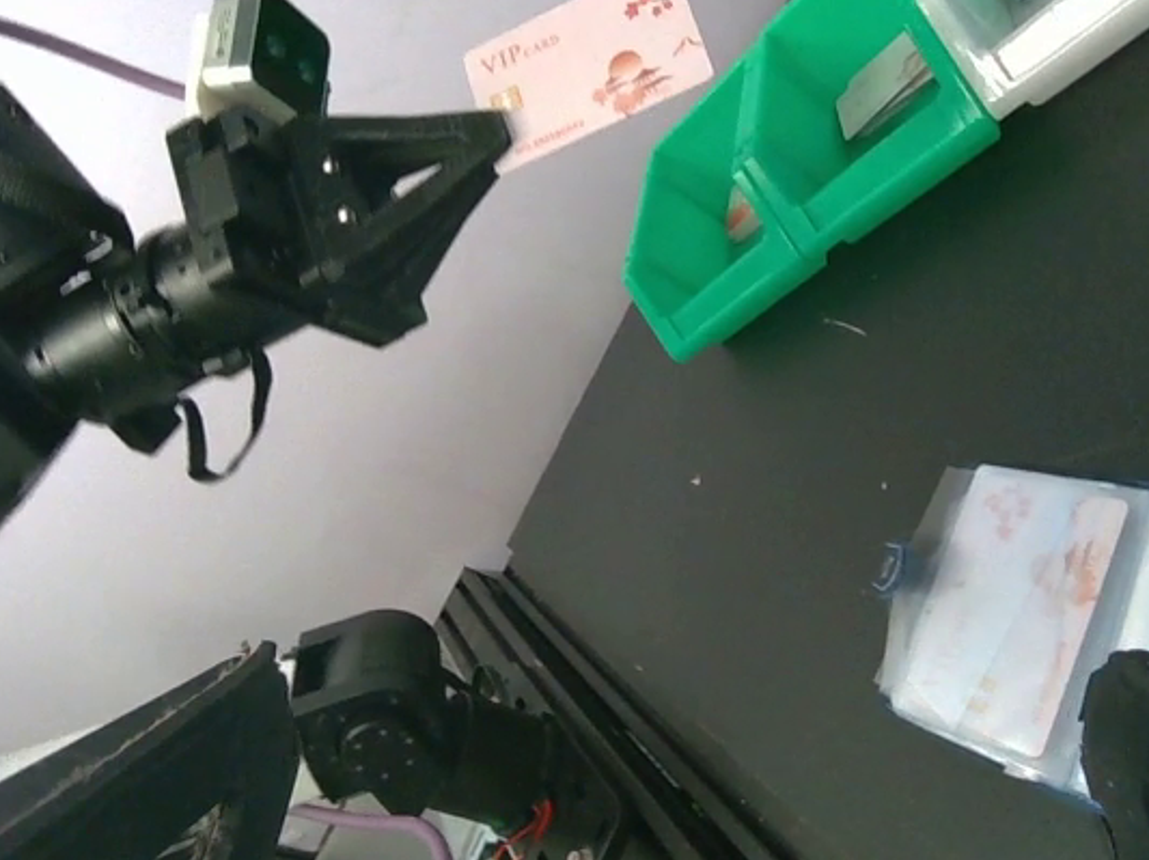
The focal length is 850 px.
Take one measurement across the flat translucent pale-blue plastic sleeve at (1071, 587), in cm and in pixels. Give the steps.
Actual span ≈ 9.6 cm
Endpoints: (1053, 785), (1082, 480)
Span in the image = sqrt((1082 - 1053)^2 + (785 - 480)^2) = 306 px
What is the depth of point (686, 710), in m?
0.417
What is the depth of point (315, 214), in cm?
29.5
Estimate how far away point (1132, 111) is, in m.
0.358
